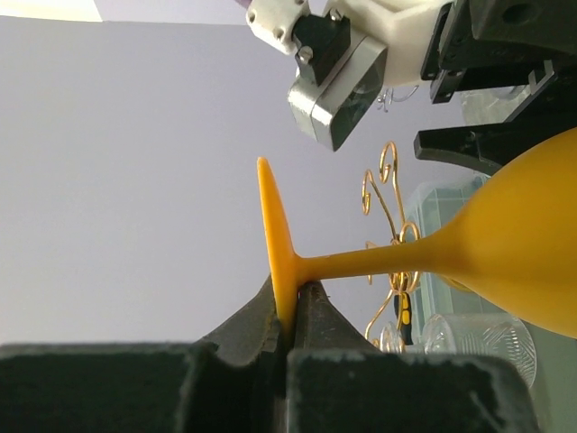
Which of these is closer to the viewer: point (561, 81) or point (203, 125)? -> Point (561, 81)
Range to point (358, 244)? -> 81.5 cm
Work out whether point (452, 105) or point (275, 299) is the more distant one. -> Point (452, 105)
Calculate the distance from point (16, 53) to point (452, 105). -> 100.0 cm
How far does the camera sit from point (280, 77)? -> 91.4 cm
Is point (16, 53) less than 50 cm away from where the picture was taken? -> No
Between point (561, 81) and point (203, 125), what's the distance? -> 79.9 cm
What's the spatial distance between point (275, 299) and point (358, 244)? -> 73.3 cm
